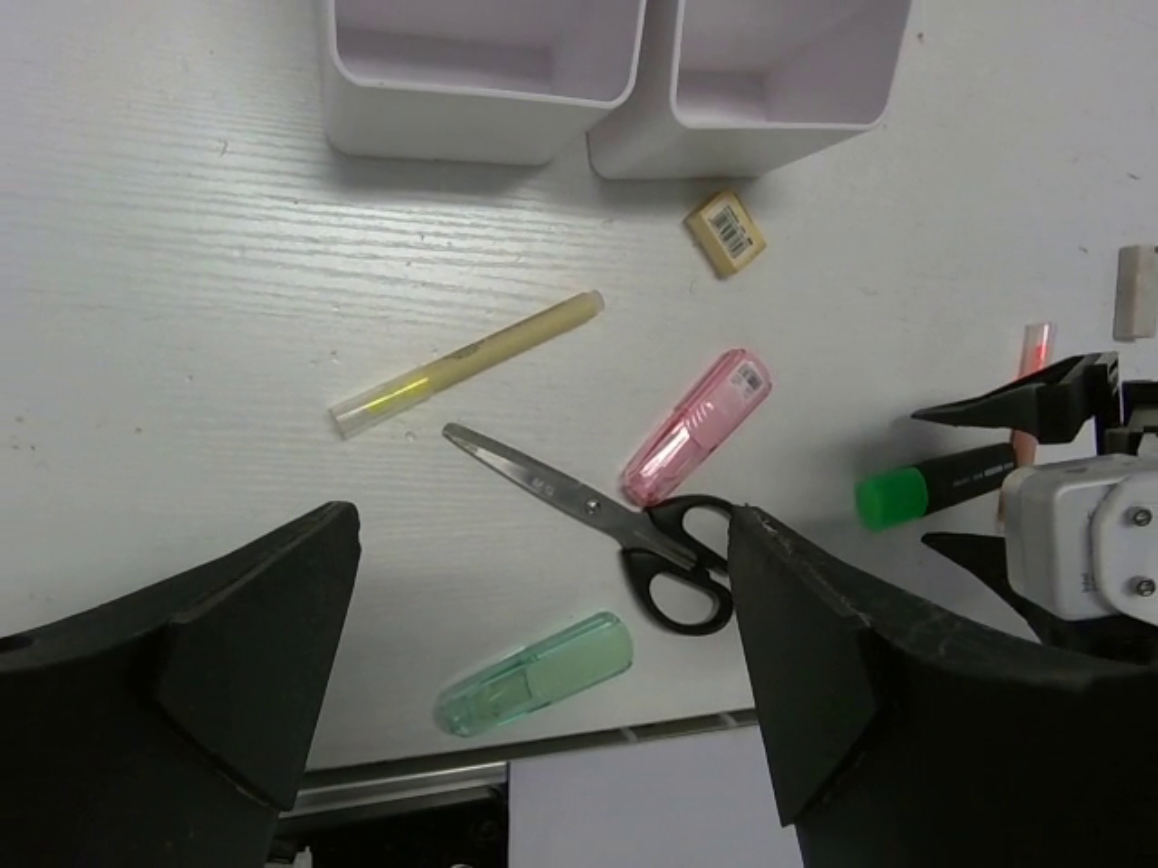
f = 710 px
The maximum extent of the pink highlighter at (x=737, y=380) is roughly 8.6 cm.
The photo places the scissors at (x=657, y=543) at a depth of 32.0 cm.
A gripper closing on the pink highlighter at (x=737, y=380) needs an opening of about 2.4 cm.
